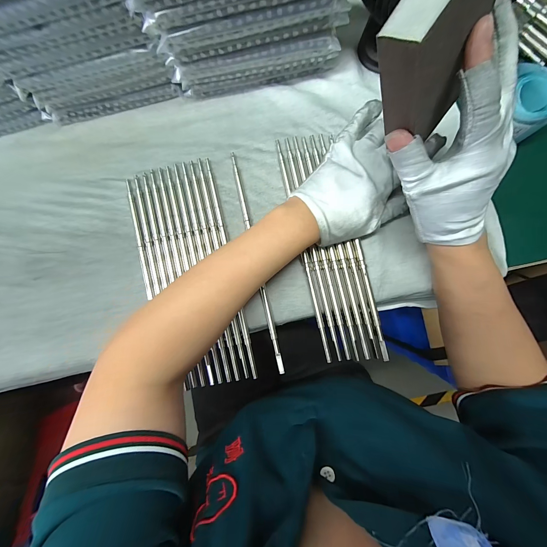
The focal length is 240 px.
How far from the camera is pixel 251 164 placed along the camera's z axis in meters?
0.299

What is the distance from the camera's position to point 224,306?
19.9cm

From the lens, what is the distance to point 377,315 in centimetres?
26.7

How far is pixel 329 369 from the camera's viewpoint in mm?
392

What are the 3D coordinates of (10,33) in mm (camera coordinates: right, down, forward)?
(-231, -211, 215)

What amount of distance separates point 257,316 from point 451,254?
0.665 ft

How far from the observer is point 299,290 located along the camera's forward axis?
0.283 metres

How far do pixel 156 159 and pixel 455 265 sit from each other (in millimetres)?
353

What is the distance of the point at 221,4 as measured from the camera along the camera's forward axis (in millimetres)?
212

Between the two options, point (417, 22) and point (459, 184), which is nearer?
point (417, 22)

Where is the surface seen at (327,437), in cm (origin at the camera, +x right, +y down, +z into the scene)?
(4.4, 13.4, 20.0)

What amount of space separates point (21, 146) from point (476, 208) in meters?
0.514

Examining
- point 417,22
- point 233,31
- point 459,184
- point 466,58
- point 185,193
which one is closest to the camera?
point 417,22

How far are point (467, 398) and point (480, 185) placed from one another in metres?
0.211

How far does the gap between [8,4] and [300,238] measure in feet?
1.009

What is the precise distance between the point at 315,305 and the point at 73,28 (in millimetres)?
350

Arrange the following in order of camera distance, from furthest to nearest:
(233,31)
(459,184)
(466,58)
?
(233,31) → (459,184) → (466,58)

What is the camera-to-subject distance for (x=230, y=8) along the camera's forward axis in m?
0.216

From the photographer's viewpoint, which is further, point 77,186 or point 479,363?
point 77,186

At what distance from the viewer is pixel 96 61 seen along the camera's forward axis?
0.251 metres

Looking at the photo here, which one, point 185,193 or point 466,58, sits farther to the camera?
point 185,193

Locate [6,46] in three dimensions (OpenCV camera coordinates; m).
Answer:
(-0.246, -0.209, 0.224)

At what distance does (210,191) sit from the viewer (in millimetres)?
293
